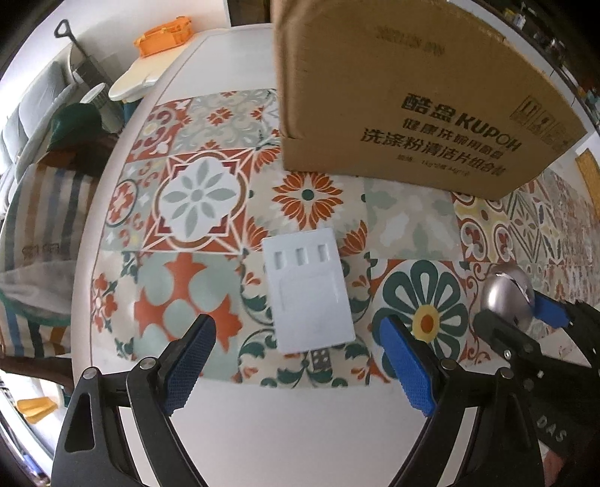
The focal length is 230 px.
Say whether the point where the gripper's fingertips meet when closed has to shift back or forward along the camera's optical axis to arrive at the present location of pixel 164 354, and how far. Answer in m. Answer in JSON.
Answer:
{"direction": "back", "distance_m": 0.056}

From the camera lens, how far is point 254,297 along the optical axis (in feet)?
0.503

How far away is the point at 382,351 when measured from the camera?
0.473ft

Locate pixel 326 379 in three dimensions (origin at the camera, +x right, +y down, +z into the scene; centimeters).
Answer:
(2.0, 8.5, 13.9)

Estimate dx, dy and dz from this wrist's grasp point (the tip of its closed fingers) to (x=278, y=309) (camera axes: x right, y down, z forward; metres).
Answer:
(-0.012, -0.002, 0.005)

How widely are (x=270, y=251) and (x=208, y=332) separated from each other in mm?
64

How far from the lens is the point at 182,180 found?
0.583 feet

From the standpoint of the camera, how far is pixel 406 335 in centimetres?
9.0

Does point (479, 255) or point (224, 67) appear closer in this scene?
point (479, 255)

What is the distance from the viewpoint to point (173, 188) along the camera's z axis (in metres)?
0.175

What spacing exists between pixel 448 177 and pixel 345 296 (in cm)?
13.5

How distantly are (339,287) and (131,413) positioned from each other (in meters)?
0.206

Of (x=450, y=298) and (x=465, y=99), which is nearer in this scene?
(x=465, y=99)

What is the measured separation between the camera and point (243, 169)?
0.589 feet

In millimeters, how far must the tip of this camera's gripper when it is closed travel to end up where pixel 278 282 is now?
23

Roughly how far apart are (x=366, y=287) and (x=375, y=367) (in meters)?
0.058

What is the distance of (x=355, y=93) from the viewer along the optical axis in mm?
94

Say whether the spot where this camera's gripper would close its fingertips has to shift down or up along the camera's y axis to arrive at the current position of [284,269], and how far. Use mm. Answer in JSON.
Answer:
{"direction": "up", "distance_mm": 26}

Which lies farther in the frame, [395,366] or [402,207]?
[402,207]

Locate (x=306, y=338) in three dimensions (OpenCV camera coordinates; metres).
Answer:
(0.006, 0.050, 0.131)

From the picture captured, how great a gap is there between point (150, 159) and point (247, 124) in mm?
106

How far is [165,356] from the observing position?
74mm

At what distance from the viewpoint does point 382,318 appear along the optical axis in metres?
0.150

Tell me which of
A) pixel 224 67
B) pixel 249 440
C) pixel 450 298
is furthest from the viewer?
pixel 224 67

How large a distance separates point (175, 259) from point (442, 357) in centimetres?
22.1

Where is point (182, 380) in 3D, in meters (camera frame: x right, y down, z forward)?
(-0.044, 0.049, 0.071)

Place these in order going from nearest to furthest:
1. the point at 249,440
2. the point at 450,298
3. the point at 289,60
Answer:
the point at 289,60, the point at 249,440, the point at 450,298
